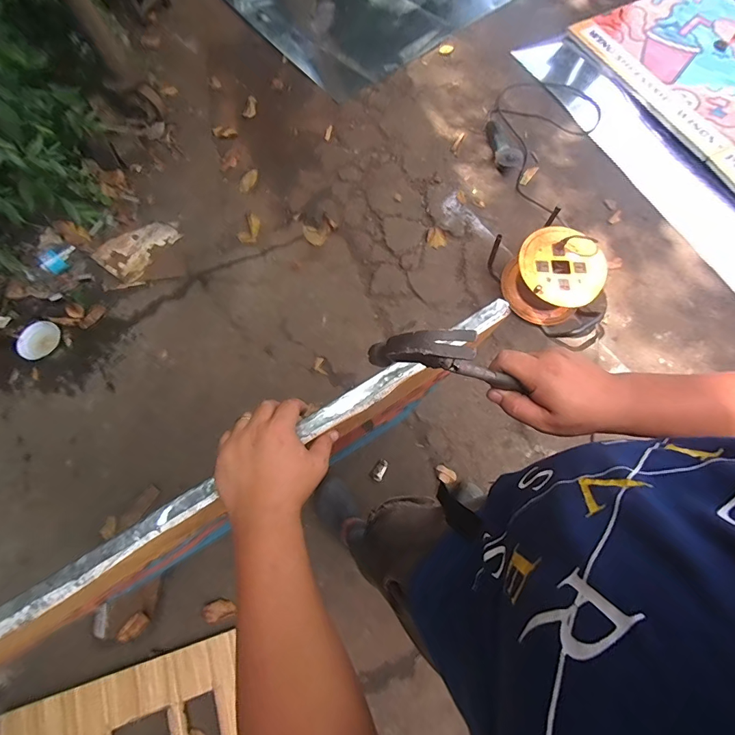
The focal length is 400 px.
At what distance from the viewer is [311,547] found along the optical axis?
4.107 ft

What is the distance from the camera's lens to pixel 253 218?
167.4 centimetres

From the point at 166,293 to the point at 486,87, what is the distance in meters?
1.70

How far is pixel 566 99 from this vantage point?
1880mm

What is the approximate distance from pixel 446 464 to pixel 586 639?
3.924 ft

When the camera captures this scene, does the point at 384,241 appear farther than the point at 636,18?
No

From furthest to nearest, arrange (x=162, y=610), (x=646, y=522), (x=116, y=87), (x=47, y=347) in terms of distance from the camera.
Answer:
(x=116, y=87) > (x=47, y=347) > (x=162, y=610) > (x=646, y=522)

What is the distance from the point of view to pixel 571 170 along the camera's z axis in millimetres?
1715

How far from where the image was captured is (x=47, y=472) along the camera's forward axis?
1.34 m

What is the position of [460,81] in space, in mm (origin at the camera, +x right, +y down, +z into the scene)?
(435, -1333, 1884)

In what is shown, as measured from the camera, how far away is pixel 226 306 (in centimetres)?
154.2

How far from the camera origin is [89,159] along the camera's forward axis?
65.35 inches

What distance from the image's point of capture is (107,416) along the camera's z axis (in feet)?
4.57

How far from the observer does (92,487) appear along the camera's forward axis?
4.299 ft

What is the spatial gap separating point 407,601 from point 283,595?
24.8 centimetres

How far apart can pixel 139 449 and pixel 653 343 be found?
1.83 m

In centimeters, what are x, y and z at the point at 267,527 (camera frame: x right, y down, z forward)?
(-8.8, 14.2, 35.8)

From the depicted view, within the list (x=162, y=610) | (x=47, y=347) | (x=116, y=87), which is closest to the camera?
(x=162, y=610)

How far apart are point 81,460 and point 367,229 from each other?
4.308 ft

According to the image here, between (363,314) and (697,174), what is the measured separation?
1.54 metres

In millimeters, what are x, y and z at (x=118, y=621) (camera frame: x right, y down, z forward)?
(-740, 755, 1202)

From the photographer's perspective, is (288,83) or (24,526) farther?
(288,83)

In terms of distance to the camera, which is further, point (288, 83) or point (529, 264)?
point (288, 83)
